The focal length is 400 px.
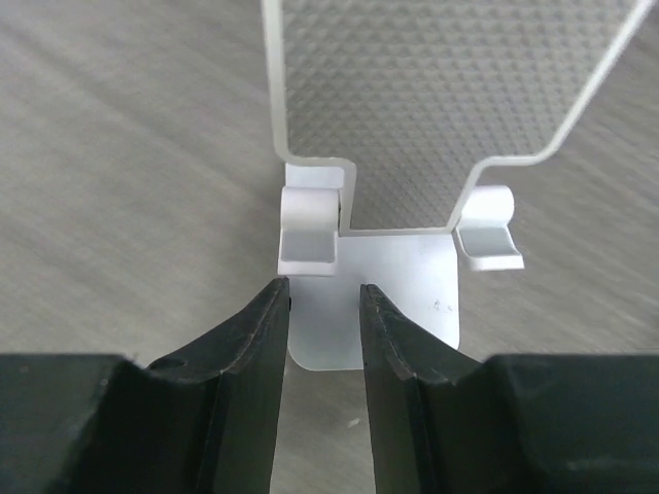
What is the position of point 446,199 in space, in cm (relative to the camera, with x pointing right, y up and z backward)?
(2.9, 1.2, -10.2)

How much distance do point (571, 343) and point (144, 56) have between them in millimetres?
208

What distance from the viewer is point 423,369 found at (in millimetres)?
71

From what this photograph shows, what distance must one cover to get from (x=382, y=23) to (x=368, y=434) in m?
0.144

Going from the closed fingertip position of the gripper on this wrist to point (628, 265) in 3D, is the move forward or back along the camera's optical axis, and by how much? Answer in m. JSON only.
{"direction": "forward", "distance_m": 0.019}

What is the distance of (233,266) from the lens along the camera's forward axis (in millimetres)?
157

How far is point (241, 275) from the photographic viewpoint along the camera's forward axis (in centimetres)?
15.7

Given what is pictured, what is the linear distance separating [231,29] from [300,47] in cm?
11.3

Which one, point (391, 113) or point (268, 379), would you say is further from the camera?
point (268, 379)

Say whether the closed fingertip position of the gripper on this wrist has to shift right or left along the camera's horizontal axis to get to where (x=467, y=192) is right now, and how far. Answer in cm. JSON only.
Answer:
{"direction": "right", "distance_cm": 3.7}

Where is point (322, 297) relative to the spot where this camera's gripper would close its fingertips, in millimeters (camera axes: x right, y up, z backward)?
(0, -1, -1)

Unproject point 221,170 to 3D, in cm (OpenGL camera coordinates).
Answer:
(-4.3, 3.0, -15.8)

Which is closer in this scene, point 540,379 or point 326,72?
point 540,379

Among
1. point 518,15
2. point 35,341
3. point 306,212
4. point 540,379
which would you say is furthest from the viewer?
point 35,341

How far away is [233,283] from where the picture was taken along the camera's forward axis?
15.7cm

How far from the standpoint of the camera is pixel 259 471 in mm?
93

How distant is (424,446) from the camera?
57 millimetres

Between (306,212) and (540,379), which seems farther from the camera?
(306,212)

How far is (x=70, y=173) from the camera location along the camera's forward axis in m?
0.154

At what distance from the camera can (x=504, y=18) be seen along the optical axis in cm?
6.4

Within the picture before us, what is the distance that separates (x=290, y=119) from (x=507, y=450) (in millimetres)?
67

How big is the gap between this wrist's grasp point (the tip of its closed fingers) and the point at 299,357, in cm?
2.6

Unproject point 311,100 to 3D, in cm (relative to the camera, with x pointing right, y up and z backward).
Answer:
(-0.4, 2.8, -7.6)

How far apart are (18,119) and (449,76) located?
6.48 inches

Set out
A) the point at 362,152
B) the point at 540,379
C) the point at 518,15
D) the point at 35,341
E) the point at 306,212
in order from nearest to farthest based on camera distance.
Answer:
the point at 540,379 → the point at 518,15 → the point at 362,152 → the point at 306,212 → the point at 35,341

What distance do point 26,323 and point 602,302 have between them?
229mm

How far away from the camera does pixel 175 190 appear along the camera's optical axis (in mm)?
157
